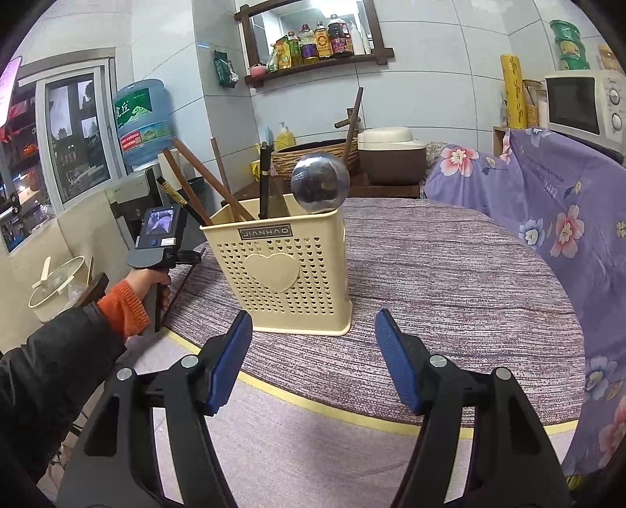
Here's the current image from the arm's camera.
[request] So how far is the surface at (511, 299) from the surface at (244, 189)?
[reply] 109.6 cm
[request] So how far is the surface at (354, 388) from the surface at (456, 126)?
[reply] 124.7 cm
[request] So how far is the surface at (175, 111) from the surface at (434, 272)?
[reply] 119.8 cm
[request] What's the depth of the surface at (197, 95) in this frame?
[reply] 79.2 cm
